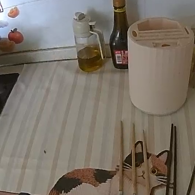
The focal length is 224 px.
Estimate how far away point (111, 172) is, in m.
0.452
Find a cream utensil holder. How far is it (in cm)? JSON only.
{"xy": [158, 71], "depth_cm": 42.0}
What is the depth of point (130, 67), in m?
0.464
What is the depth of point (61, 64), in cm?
66.4
